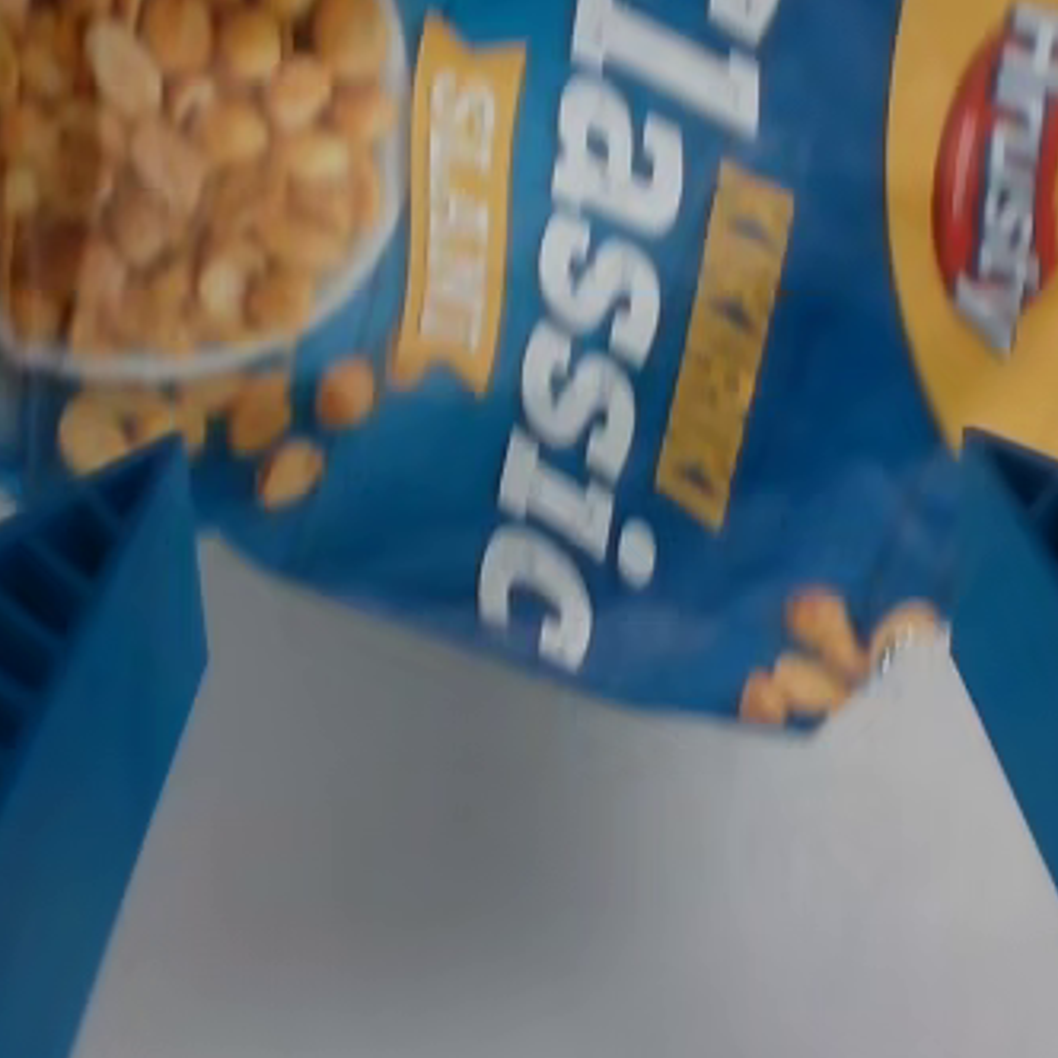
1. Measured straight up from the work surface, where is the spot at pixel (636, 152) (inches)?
Its height is 0.7 inches.
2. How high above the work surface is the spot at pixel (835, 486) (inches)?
It's 1.1 inches up.
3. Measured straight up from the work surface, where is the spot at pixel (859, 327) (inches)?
Its height is 1.0 inches.
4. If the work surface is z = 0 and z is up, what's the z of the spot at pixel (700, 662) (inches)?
It's 1.0 inches up.
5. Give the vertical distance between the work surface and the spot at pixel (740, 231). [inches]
Its height is 0.7 inches.
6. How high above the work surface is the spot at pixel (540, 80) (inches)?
It's 0.6 inches up.
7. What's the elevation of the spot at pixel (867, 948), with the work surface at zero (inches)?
It's 0.0 inches up.
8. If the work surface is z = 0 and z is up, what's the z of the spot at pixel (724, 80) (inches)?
It's 0.7 inches up.
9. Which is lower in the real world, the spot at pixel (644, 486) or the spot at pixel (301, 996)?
It's the spot at pixel (301, 996).
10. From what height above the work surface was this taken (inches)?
It's 11.5 inches up.
